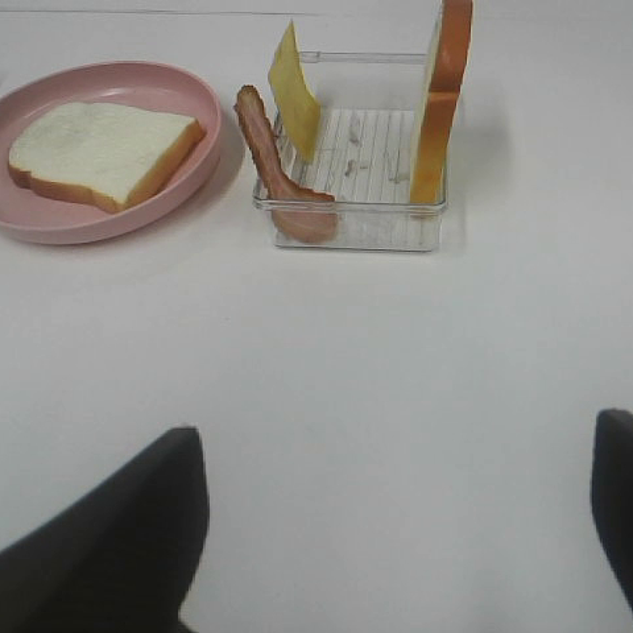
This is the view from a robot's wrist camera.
<question>If you push the plate at <27, 216> toward the centre of the photo, on which side of it are you, right or left? Answer in JSON.</question>
<answer>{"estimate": "left"}</answer>
<question>If the robot grabbed at the view's centre and missed the plate at <27, 216>, which way should the next attempt move, right or left? Answer in JSON.</question>
<answer>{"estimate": "left"}</answer>
